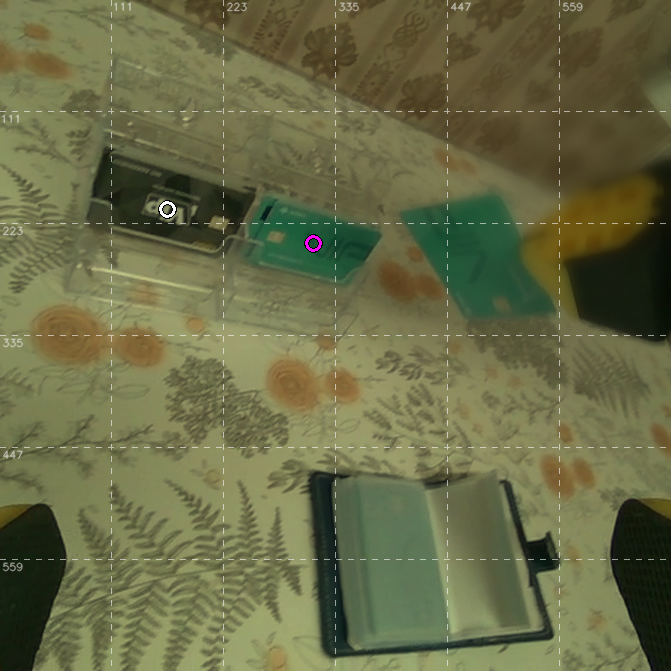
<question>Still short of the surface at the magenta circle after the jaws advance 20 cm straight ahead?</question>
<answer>yes</answer>
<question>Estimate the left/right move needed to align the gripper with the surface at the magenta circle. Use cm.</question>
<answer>left: 1.0 cm</answer>
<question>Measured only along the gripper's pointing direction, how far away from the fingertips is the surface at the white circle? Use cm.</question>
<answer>approx. 27.5 cm</answer>
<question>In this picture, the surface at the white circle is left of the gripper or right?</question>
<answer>left</answer>
